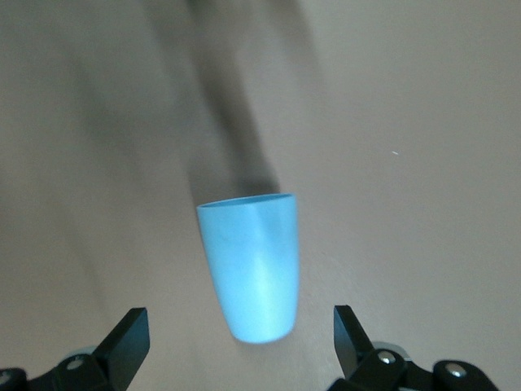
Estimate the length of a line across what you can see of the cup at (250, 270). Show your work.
Physical size ≈ 6.5 cm
Opposite edges: (211, 275), (298, 264)
Apparent size = √((298 − 211)² + (275 − 264)²) = 88 px
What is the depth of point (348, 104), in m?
0.281
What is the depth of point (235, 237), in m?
0.210
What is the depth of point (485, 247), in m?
0.284
